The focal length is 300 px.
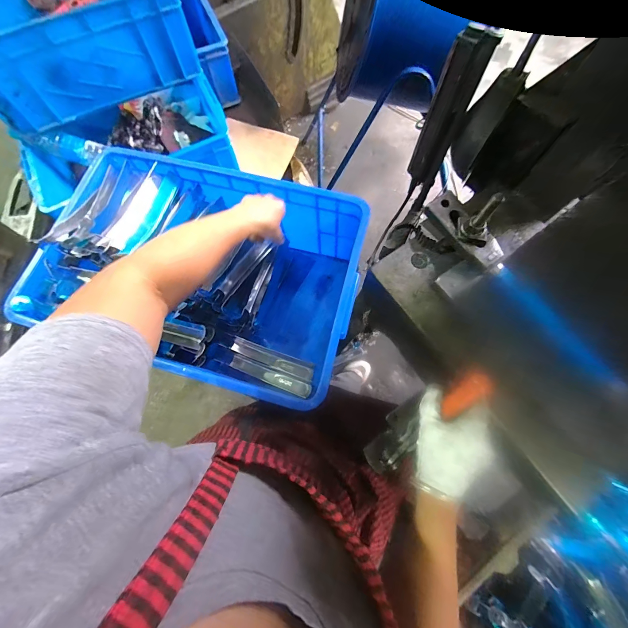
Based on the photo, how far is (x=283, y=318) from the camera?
2.146 feet

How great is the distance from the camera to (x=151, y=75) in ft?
2.351

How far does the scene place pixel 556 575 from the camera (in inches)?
20.47

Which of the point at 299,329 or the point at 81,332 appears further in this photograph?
the point at 299,329

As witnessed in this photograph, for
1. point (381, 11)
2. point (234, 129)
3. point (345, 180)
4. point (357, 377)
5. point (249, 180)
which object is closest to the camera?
point (249, 180)

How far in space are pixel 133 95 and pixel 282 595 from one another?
0.987 meters

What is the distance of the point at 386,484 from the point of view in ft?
1.702

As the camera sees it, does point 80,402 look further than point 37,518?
Yes

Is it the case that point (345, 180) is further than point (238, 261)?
Yes

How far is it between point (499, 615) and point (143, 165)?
1.024 meters

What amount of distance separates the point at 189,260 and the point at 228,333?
0.298m

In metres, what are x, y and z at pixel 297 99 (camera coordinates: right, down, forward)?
(-0.083, -1.076, 1.519)

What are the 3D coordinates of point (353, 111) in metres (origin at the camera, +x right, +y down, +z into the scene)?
(0.198, -1.024, 1.531)

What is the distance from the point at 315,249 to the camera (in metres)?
0.693

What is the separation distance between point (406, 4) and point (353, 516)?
3.669 ft

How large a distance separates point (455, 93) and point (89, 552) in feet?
2.215

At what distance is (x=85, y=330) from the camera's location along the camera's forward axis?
0.689 ft

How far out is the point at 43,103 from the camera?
658 mm

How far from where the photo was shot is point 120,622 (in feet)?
0.400

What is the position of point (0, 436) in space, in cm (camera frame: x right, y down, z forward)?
(-14.0, 5.5, 13.6)

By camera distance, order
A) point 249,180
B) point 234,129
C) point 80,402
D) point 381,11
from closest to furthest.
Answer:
point 80,402 → point 249,180 → point 381,11 → point 234,129

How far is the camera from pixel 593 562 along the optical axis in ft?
1.637

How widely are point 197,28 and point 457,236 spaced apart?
1.156 metres
